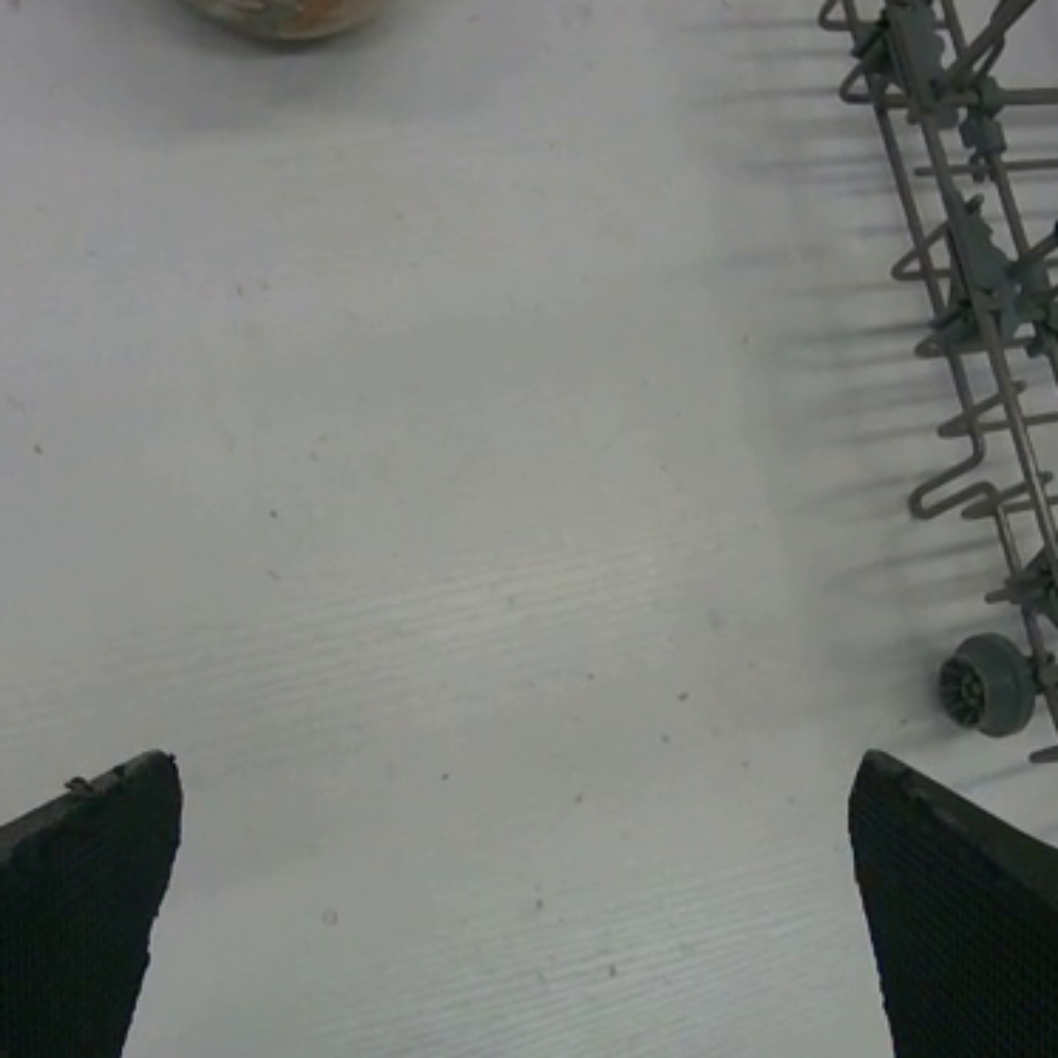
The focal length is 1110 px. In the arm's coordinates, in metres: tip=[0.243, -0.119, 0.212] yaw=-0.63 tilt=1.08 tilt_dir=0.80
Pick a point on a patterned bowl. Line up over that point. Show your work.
Patterned bowl: at (347, 1)
Spot straight below the gripper: (355, 863)
Error right in the image ≈ -0.020 m
Error up in the image ≈ 0.248 m
Image right, in the arm's axes = (cos(yaw), sin(yaw)) = (cos(-0.63), sin(-0.63)) = (0.808, -0.589)
Image up, in the arm's axes = (-sin(yaw), cos(yaw)) = (0.589, 0.808)
Move = error right · image right + error up · image up = -0.020 · (0.808, -0.589) + 0.248 · (0.589, 0.808) = (0.130, 0.212) m
Target = tip + move = (0.243, -0.119) + (0.130, 0.212) = (0.373, 0.093) m
Length of the move = √(0.130² + 0.212²) = 0.249 m
Lined up already (within 0.02 m)? 0.249 ≥ 0.02, so no
